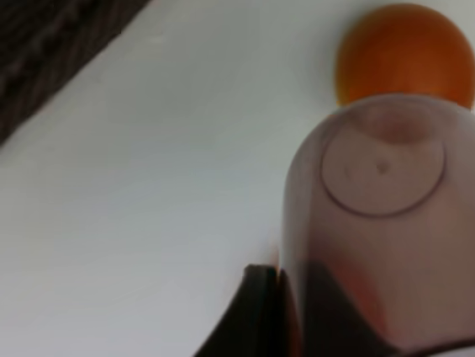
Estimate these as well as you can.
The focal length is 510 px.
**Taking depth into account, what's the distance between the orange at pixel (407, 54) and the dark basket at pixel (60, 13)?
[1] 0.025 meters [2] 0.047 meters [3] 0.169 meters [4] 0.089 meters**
3

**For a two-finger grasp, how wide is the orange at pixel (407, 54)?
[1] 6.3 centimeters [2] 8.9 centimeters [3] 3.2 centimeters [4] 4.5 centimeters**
1

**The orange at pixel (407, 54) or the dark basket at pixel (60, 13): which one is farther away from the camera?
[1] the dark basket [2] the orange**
1

